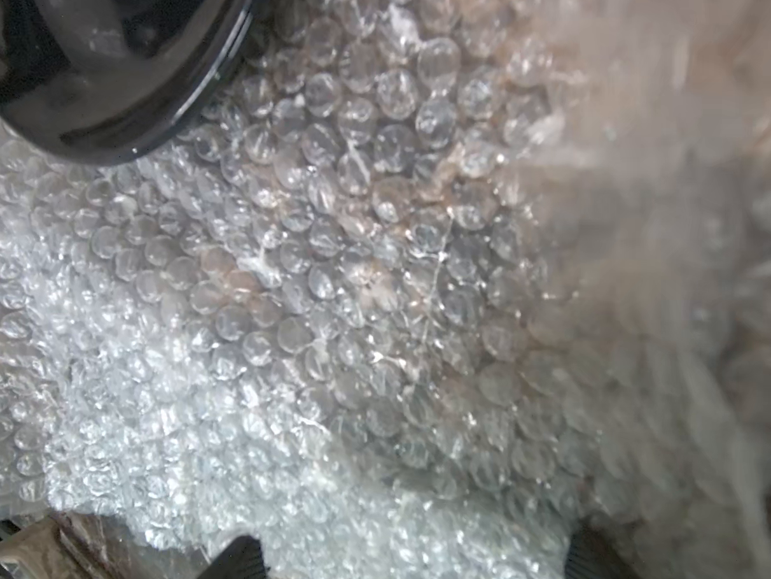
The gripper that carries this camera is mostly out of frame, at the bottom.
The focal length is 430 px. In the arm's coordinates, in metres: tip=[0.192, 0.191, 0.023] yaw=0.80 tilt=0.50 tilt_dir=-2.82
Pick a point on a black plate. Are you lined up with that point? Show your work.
Black plate: at (90, 32)
Where the gripper would land: (446, 507)
Error right in the image ≈ -0.088 m
Error up in the image ≈ 0.109 m
Image right, in the arm's axes = (cos(yaw), sin(yaw)) = (cos(0.80), sin(0.80)) = (0.697, 0.717)
Image up, in the arm's axes = (-sin(yaw), cos(yaw)) = (-0.717, 0.697)
Move = error right × image right + error up × image up = -0.088 × (0.697, 0.717) + 0.109 × (-0.717, 0.697) = (-0.139, 0.013) m
New position = tip + move = (0.192, 0.191) + (-0.139, 0.013) = (0.053, 0.204) m
Length of the move = √((-0.139)² + 0.013²) = 0.140 m
Lined up (within 0.02 m)? 0.140 ≥ 0.02, so no
